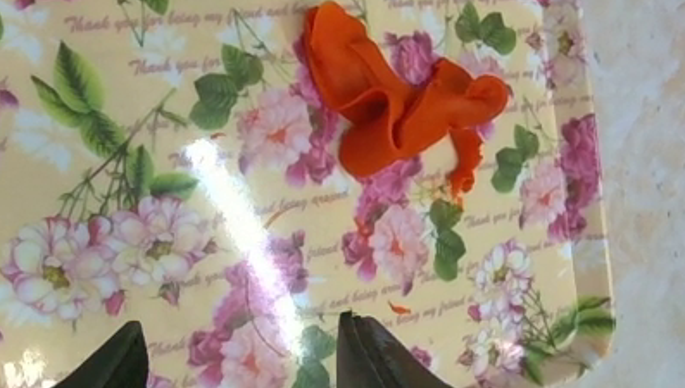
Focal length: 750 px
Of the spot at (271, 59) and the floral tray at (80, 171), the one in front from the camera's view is the floral tray at (80, 171).
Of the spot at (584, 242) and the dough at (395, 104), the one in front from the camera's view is the dough at (395, 104).
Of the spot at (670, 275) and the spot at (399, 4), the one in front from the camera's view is the spot at (399, 4).
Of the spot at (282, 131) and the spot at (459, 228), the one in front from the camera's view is the spot at (282, 131).
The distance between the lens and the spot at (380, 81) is 311 mm.
